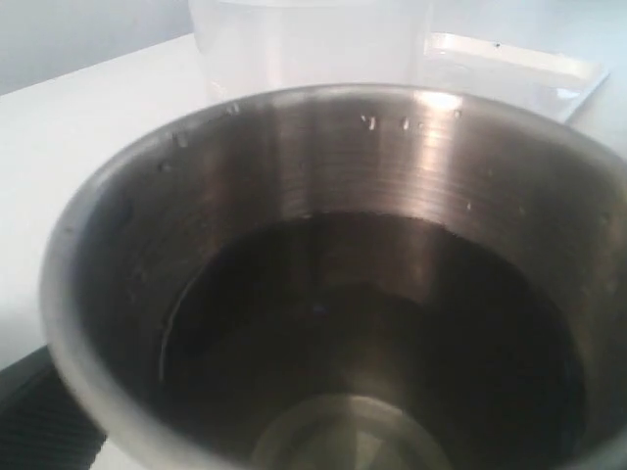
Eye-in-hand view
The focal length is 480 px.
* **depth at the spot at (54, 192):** 298 millimeters
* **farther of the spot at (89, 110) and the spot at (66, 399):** the spot at (89, 110)
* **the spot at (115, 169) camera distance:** 78 millimeters
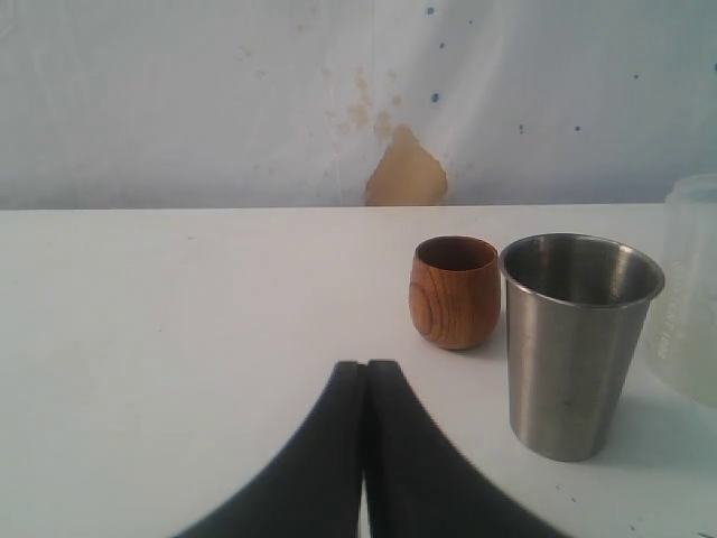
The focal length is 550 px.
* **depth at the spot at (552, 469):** 338 millimeters
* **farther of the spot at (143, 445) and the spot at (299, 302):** the spot at (299, 302)
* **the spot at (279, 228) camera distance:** 674 millimeters
